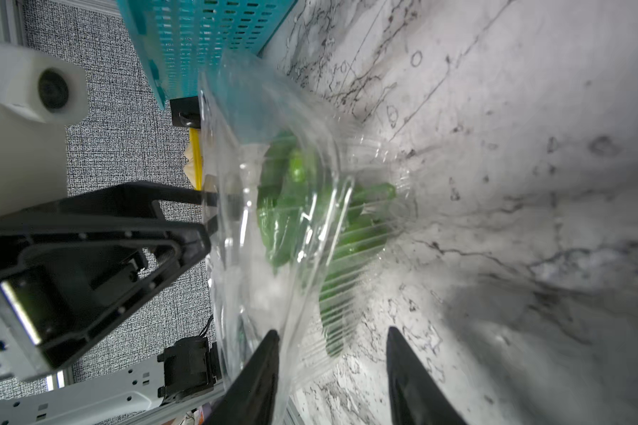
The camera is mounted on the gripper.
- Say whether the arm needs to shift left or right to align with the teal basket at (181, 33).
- Left
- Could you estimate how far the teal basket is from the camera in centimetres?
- Approx. 18.5 cm
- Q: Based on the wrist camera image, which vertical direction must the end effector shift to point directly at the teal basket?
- Up
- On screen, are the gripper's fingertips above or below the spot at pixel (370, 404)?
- Above
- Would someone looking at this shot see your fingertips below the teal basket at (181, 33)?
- Yes
